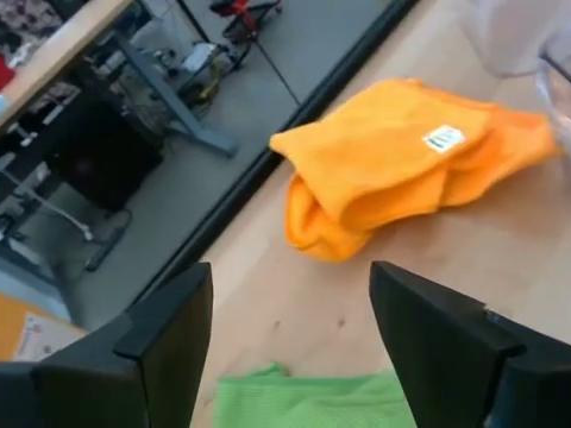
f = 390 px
Would the white label at pixel (445,137) sit on the left once the photo is rotated through 180 degrees?
yes

To tow the white label at pixel (445,137) toward the nearer side edge of the picture, do you pull it left?
no

